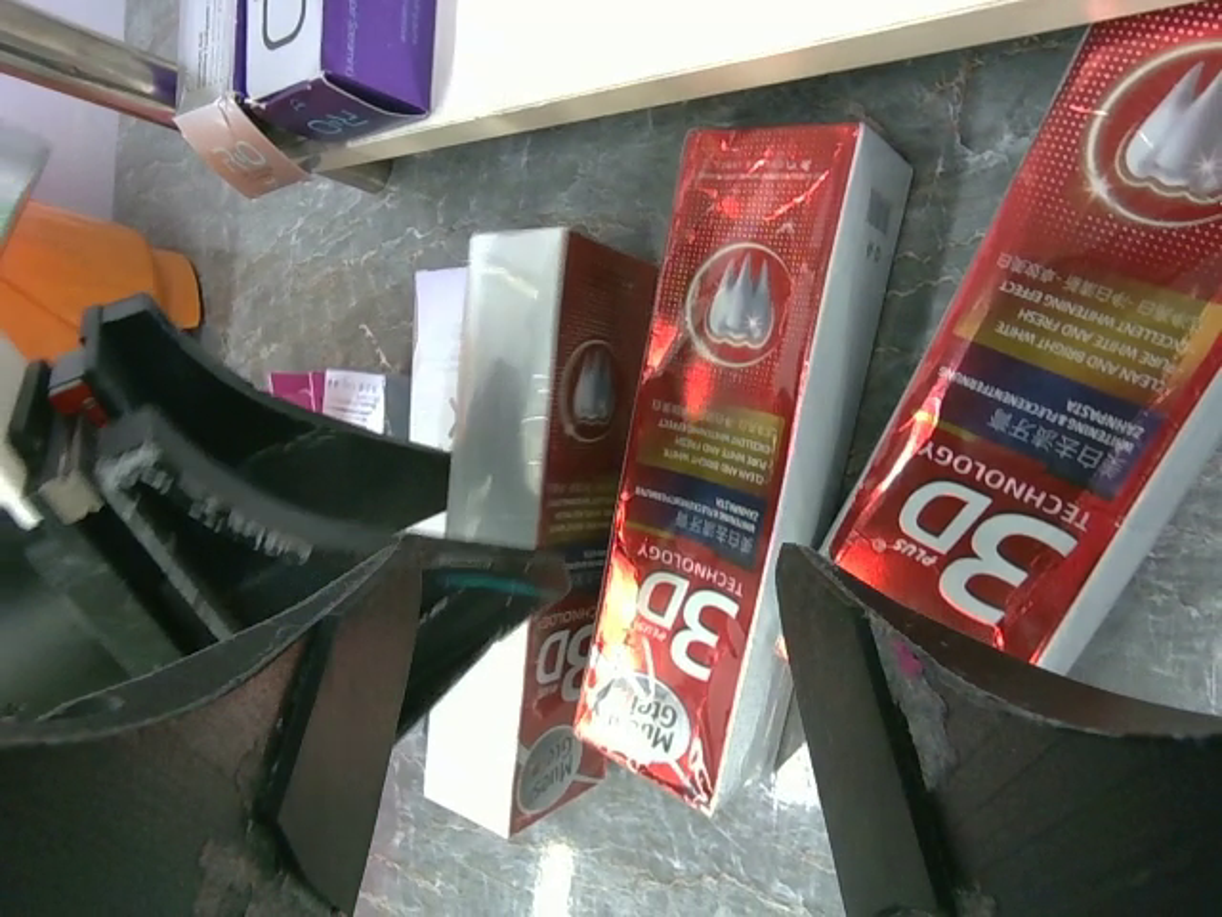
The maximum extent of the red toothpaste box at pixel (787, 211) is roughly 19.3cm.
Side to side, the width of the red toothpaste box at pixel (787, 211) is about 6.3cm.
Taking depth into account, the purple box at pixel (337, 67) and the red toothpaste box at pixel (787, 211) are 14.3cm apart.
